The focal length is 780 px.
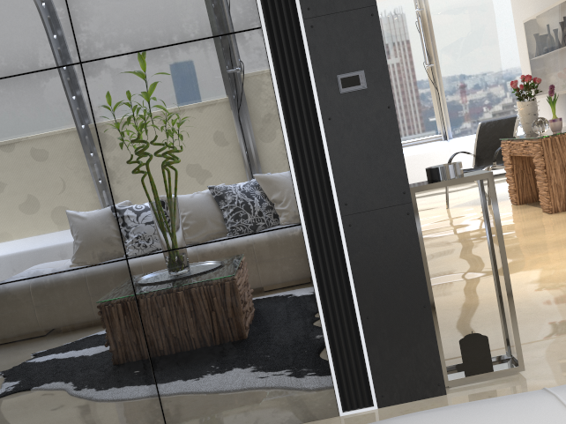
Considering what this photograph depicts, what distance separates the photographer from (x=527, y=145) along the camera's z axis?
780cm

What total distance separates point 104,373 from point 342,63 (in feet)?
5.13

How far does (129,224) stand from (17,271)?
0.48 m

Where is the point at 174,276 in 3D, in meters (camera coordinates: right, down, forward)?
(-0.43, 0.26, 3.15)

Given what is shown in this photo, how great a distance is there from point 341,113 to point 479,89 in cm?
1022

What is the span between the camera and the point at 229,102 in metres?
3.09

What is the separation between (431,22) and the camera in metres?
12.4

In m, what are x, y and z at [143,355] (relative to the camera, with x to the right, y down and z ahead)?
(-0.57, 0.58, 3.17)

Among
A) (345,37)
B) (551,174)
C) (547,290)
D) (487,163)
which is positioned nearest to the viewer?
(345,37)

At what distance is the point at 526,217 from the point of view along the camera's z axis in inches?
300

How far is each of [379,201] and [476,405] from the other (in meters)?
1.50

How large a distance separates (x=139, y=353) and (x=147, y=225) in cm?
52

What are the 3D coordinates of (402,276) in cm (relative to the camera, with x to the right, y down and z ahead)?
(48, 26, 314)

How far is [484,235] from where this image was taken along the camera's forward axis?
3.17m

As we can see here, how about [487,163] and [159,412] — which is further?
[487,163]

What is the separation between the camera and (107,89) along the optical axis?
10.1 ft

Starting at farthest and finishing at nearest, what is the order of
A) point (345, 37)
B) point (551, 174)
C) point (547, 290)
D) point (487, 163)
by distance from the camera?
point (487, 163), point (551, 174), point (547, 290), point (345, 37)

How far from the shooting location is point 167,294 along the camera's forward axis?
10.3 feet

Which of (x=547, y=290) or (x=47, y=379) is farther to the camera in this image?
(x=547, y=290)

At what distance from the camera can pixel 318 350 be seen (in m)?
3.17

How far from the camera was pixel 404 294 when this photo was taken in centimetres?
314

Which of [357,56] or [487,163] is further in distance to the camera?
[487,163]

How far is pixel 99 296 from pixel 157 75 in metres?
0.90
